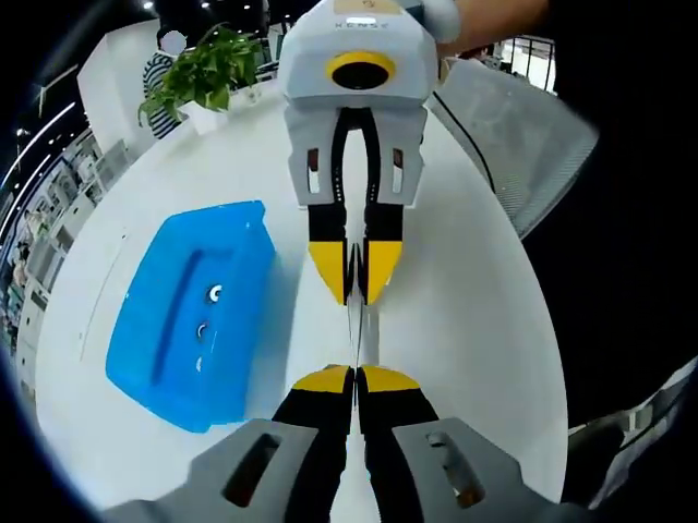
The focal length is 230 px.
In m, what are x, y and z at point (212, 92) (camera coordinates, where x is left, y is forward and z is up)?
(0.372, 0.392, 0.448)

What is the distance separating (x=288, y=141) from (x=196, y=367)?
0.38 m

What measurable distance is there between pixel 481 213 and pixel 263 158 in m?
0.33

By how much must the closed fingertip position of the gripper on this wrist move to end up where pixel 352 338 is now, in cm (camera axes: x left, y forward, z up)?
(0.4, 3.7, 0.6)

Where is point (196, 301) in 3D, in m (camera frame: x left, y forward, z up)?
(0.143, 0.173, -0.036)

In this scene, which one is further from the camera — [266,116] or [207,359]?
[266,116]

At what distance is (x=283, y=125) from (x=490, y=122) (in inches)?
16.18

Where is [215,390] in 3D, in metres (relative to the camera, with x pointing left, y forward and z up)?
(0.075, 0.094, -0.070)

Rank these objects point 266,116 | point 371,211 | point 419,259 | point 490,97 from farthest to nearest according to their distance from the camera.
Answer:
1. point 266,116
2. point 490,97
3. point 419,259
4. point 371,211

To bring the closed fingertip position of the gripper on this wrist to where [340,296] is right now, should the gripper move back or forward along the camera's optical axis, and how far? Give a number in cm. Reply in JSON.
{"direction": "forward", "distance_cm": 3.3}

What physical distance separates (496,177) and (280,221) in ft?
0.90

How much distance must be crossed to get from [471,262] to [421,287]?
55mm

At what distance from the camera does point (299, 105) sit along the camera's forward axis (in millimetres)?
100

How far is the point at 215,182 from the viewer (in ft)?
0.99

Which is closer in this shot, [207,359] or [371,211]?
[207,359]

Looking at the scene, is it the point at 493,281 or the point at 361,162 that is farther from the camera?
the point at 361,162

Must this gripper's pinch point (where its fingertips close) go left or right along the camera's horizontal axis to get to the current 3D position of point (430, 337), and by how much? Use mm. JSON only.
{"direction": "right", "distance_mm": 49}

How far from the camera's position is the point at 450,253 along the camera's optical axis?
18.9 cm

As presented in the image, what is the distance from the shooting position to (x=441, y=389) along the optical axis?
12.5cm

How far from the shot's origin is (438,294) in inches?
6.57

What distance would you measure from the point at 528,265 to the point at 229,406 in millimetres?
266

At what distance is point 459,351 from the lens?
0.455 ft

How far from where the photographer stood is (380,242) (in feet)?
0.45

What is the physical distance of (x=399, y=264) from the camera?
18.7 centimetres

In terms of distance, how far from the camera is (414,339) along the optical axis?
0.15 meters

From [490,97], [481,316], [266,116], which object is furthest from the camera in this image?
[266,116]

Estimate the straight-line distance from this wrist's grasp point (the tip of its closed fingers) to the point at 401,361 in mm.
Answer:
38
